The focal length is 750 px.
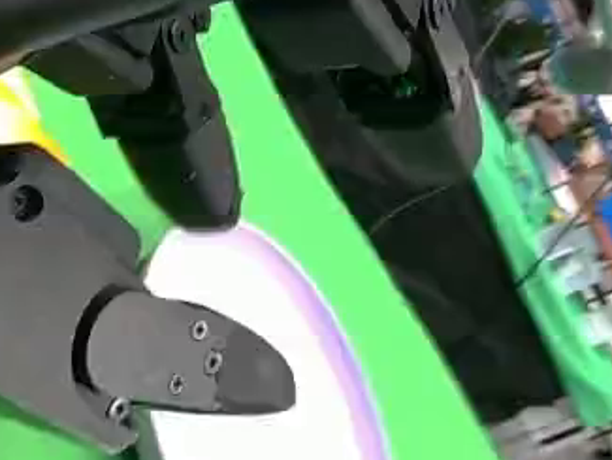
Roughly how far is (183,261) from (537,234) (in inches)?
33.88

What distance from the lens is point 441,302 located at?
1.12m

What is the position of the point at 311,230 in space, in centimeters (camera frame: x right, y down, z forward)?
(0.5, 0.0, 56.3)

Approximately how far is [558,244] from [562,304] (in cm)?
9.4

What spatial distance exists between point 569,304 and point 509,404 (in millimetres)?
179

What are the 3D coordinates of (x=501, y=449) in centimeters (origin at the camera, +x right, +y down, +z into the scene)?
(30.6, 34.2, 117.8)

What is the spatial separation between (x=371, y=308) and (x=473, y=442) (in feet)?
0.57

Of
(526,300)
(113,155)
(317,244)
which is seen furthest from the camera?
(526,300)

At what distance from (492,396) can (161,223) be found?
0.89m

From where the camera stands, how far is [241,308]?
0.39m

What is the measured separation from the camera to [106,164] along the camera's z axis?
0.36m

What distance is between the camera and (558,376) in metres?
1.11

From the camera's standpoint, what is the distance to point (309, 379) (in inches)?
16.58

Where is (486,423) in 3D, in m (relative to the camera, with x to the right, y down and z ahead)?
(0.280, 0.298, 1.167)

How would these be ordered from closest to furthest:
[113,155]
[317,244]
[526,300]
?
[113,155] < [317,244] < [526,300]

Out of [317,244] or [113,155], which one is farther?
[317,244]

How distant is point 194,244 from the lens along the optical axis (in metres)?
0.36

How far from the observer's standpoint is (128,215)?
1.164ft

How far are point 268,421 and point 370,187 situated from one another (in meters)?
0.75

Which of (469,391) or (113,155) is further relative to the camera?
(469,391)

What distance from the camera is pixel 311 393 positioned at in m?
0.42

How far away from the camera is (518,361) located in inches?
44.22
